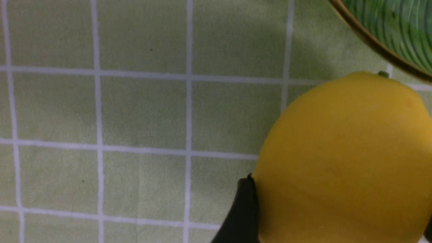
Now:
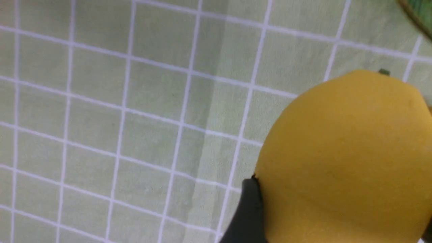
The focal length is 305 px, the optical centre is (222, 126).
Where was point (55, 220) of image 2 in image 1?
out of view
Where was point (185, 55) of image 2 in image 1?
[89, 122]
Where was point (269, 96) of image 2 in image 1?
[215, 157]
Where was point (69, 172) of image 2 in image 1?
out of view
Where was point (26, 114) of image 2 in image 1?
out of view
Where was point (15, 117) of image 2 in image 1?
out of view
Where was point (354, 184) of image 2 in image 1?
moved
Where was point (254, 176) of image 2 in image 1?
on the gripper
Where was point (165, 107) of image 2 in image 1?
[77, 194]
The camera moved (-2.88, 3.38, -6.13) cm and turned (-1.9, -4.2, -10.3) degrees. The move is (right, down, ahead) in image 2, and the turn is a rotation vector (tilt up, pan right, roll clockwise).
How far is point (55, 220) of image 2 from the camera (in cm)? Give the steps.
Match in image 1: out of view, so can't triangulate
Depth by eye ≈ 28.4 cm
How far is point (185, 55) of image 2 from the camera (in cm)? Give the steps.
Match in image 1: (89, 122)
Lens distortion: small
Without the rotation = (89, 122) rotated by (1.9, 4.2, 10.3) degrees = (118, 91)
Parallax in x = 118 - 185 = -67 px
Pixels from centre = 118 - 222 = -104 px
Depth = (focal length × move right - pixels from centre × move ahead) / parallax = (305 × (-2.88) - (-104) × (-6.13)) / (-67) = (-878.4 - 637.52) / (-67) = -1515.92 / (-67) = 22.6 cm
